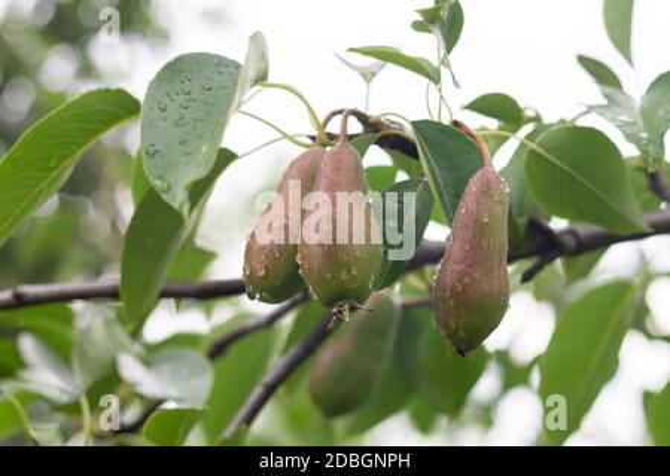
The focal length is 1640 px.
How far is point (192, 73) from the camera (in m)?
0.669
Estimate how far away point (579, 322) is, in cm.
95.6
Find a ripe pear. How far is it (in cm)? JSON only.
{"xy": [475, 264], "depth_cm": 64.3}
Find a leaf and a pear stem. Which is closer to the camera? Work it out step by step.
Leaf: at (192, 118), depth ≈ 64.4 cm
Pear stem: at (475, 139), depth ≈ 71.2 cm
Depths: 64.4 < 71.2
Closer to the camera: leaf
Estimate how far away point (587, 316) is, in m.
0.964
